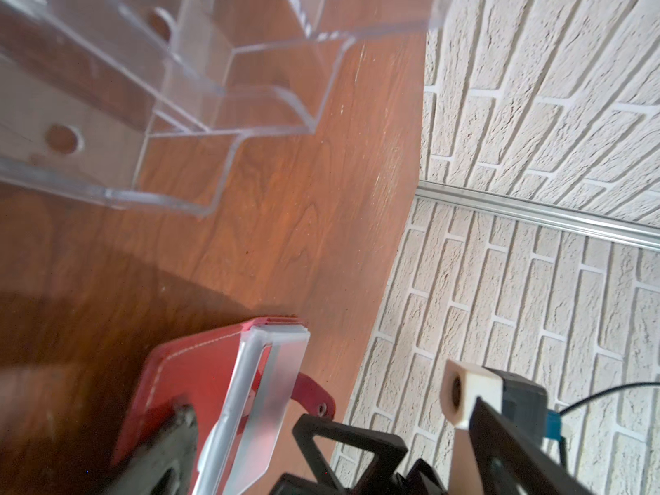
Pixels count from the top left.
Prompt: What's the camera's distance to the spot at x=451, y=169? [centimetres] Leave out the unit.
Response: 63.4

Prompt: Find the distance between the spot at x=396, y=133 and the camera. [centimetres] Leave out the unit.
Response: 36.2

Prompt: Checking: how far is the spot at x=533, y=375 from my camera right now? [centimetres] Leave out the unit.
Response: 55.3

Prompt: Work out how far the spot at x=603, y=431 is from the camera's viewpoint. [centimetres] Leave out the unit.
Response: 49.7

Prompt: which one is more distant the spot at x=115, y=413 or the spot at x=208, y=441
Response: spot at x=208, y=441

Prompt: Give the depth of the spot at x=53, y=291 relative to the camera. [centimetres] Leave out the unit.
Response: 7.1

